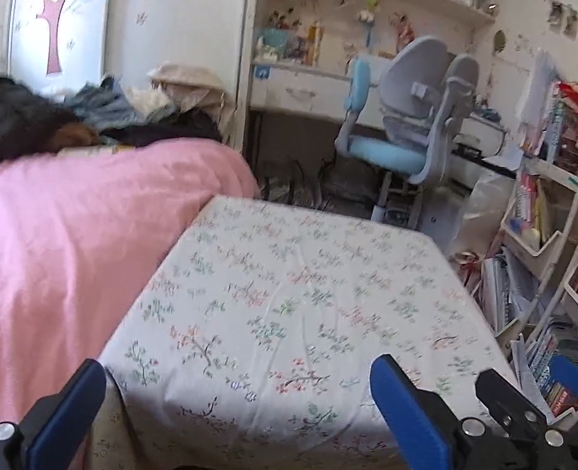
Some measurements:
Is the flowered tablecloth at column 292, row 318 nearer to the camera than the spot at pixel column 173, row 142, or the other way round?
The flowered tablecloth at column 292, row 318 is in front.
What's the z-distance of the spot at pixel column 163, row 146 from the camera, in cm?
84.3 centimeters or so.
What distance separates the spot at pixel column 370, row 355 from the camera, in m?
It's 0.349 meters away.
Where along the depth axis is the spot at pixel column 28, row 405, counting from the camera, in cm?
It's 17.9 centimeters away.
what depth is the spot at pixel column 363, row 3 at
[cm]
I'd say 146.7 centimeters.
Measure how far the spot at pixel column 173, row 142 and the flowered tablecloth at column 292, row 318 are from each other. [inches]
Straight line: 28.3 inches.
